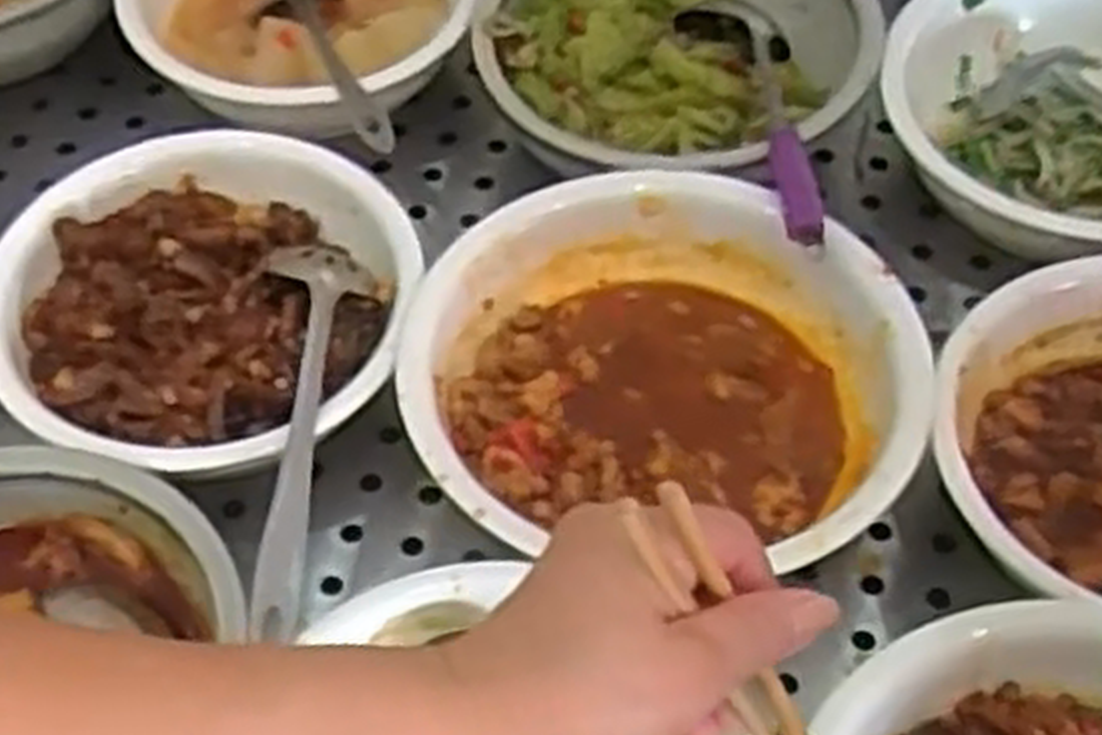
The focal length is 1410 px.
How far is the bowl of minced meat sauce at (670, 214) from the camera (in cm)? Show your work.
Edges: (393, 371), (933, 371)
Actual size ~ 26.9 cm
Size in the image = 933 - 393 = 540 px
Depth = focal length * actual size / size in the image = 1410 * 26.9 / 540 = 70.2 cm
